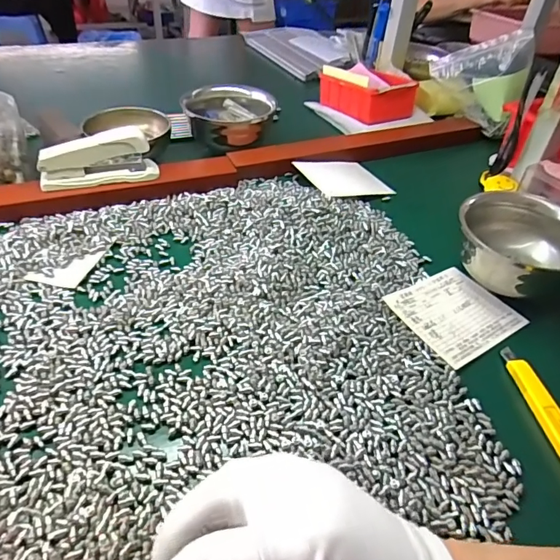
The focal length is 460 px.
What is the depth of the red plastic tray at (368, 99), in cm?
72.7
